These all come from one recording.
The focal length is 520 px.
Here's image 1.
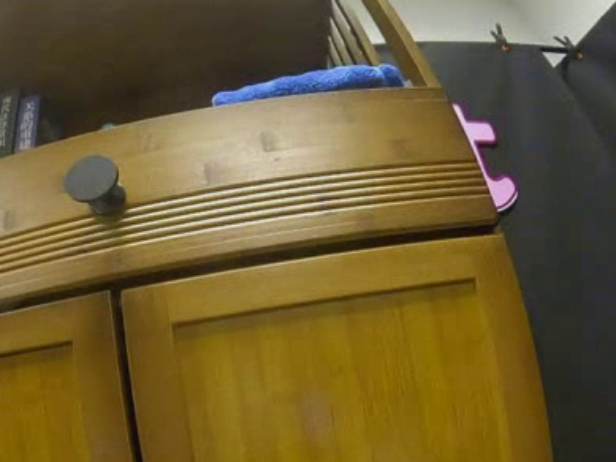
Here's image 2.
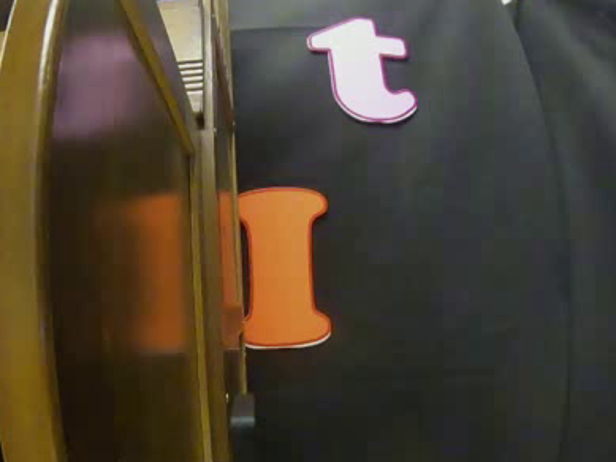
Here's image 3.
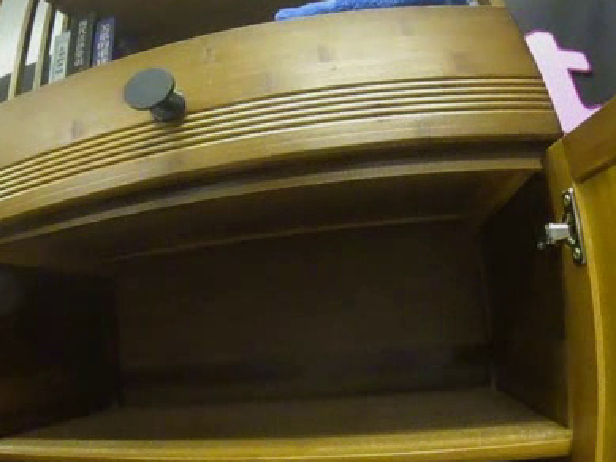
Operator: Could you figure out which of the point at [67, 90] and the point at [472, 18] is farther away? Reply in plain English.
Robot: Between the point at [67, 90] and the point at [472, 18], the more distant from the lens is the point at [67, 90].
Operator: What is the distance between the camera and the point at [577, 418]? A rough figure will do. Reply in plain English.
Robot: Relative to the camera, the point at [577, 418] sits at a depth of 286 mm.
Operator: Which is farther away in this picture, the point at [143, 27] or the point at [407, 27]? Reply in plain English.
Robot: Of the two, the point at [143, 27] and the point at [407, 27], the farther is the point at [143, 27].
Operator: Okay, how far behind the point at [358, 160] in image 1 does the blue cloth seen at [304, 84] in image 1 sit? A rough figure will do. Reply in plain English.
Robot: Behind the point at [358, 160] in image 1, at a greater camera distance, sits the blue cloth seen at [304, 84] in image 1, by 77 mm.
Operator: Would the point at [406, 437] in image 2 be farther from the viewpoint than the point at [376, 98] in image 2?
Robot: No
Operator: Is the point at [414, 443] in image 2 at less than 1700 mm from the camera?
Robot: Yes
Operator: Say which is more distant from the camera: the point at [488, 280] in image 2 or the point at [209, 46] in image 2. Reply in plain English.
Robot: Comparing the point at [209, 46] in image 2 and the point at [488, 280] in image 2, the more distant object is the point at [488, 280] in image 2.
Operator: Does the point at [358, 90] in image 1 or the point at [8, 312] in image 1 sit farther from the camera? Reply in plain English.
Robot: Of the two, the point at [358, 90] in image 1 and the point at [8, 312] in image 1, the farther is the point at [358, 90] in image 1.
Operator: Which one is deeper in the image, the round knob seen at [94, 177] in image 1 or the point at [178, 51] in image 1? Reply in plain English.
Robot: Ranking the point at [178, 51] in image 1 and the round knob seen at [94, 177] in image 1 by depth, the farther comes out as the point at [178, 51] in image 1.
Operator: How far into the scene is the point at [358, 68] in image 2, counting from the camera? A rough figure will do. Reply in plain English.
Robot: The point at [358, 68] in image 2 lies at roughly 984 mm from the camera.
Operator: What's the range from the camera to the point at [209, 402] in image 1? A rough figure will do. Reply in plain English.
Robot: Along the camera's viewing axis, the point at [209, 402] in image 1 is 294 mm out.
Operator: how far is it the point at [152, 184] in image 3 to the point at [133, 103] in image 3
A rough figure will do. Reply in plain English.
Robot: Between the point at [152, 184] in image 3 and the point at [133, 103] in image 3, the distance is 79 mm.
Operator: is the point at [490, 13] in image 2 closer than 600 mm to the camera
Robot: No
